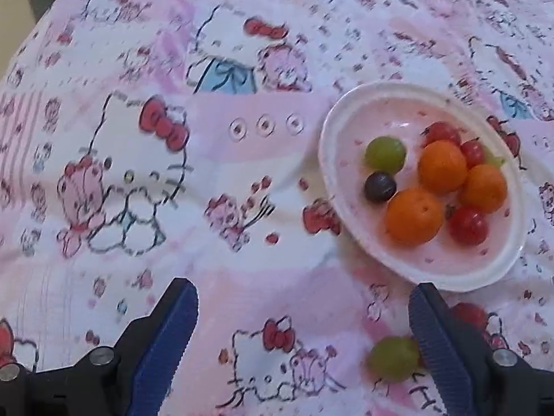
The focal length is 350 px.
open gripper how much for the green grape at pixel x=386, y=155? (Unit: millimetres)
32 millimetres
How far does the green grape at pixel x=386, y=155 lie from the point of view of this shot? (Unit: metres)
0.273 metres
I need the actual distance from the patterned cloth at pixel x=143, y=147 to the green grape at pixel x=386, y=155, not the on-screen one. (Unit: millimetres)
186 millimetres
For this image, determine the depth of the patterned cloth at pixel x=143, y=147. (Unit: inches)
9.2 inches
